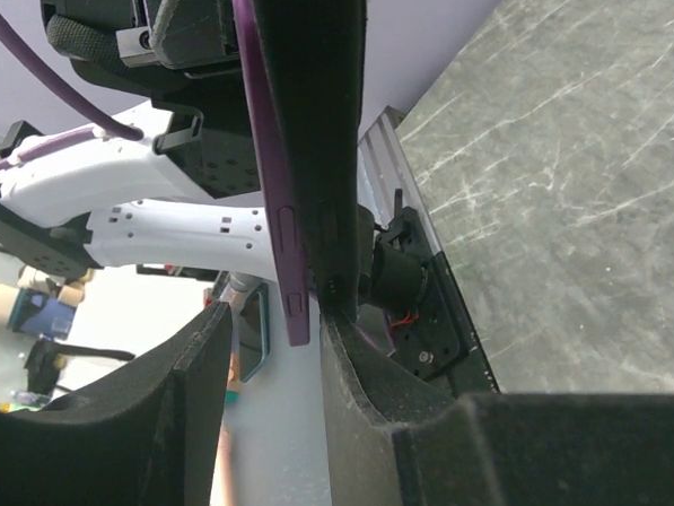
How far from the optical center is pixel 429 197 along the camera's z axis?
557mm

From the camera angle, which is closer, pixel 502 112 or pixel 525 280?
pixel 525 280

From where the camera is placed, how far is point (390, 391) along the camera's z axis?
8.0cm

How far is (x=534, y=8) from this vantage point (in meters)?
0.516

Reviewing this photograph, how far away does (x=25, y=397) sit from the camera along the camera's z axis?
2.254 meters

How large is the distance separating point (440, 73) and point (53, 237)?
0.517 m

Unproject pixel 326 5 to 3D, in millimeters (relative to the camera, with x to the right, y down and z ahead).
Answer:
(-1, -34, 67)

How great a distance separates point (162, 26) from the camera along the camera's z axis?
0.123 metres

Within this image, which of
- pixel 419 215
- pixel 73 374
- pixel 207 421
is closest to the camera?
pixel 207 421

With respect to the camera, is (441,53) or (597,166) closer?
(597,166)

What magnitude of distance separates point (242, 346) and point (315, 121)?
756 mm

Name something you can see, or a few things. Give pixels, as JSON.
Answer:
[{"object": "thin purple phone case", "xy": [268, 149]}]

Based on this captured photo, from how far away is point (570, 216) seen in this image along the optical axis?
401 mm

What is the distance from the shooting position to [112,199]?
0.347m

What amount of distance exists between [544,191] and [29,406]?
2.561 meters

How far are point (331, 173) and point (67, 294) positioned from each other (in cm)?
305.5

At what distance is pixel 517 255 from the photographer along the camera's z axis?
431mm

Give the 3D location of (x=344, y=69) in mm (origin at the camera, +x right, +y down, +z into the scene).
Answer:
(1, -28, 75)
